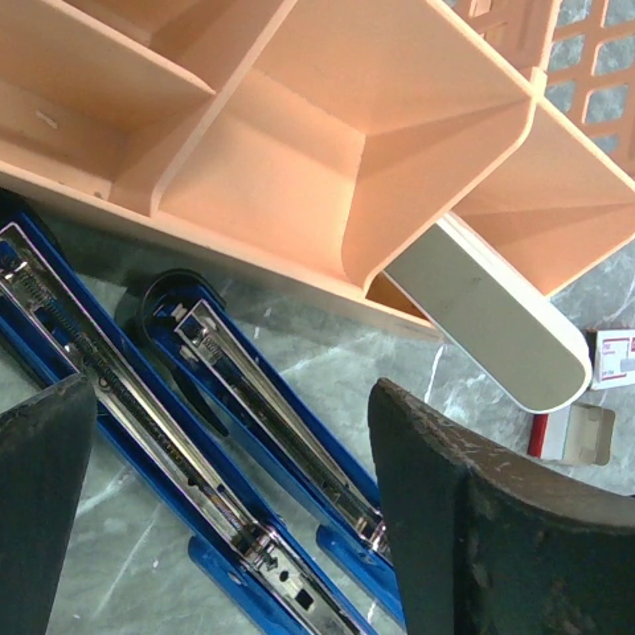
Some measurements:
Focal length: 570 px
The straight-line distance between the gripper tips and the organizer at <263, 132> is 8 cm.
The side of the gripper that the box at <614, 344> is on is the right.
